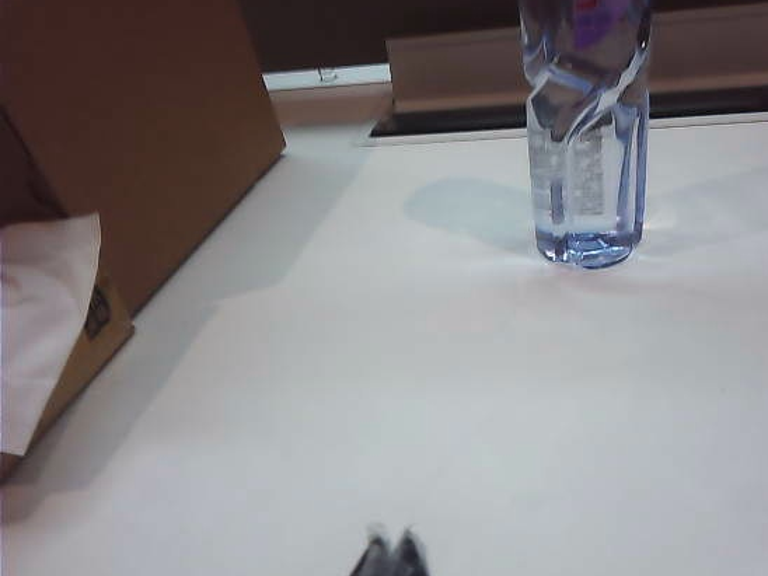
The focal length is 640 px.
### Shifting the gripper to the camera's right: is that moving closer to the bottle located at 583,10?
yes

### Would it be wrong to say the part of the brown box located at 138,122 is in the left half of the picture?
no

### If the bottle located at 583,10 slid straight away from the gripper, which way would it move across this image, left or right?
right

### If the photo were rotated a quarter turn clockwise, would the brown box located at 138,122 end up nearer the top or bottom?
top

